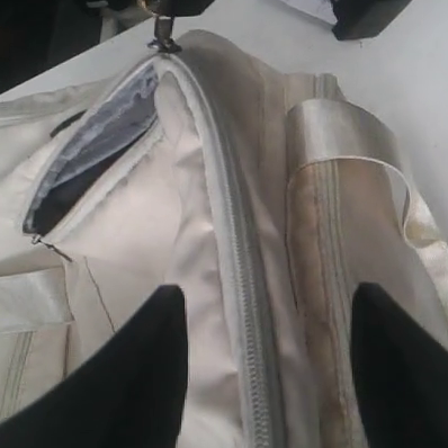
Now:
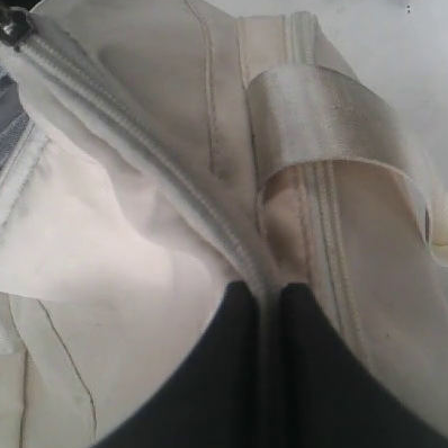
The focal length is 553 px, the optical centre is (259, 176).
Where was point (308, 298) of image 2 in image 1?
on the gripper
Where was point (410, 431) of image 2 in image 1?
on the gripper
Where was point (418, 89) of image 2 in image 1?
[369, 103]
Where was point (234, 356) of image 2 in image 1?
on the gripper
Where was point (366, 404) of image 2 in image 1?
on the gripper
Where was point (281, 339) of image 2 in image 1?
on the gripper
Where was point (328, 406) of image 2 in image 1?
on the gripper
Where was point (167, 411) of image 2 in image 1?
on the gripper
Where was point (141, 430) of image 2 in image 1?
on the gripper
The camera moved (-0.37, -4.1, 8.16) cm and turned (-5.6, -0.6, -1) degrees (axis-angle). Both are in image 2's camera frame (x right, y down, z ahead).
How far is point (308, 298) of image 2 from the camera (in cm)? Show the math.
Same point in image 1: it moves with the camera, so can't triangulate
Depth: about 10.6 cm
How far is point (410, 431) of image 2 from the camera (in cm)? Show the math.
Same point in image 1: it moves with the camera, so can't triangulate
Depth: about 6.6 cm
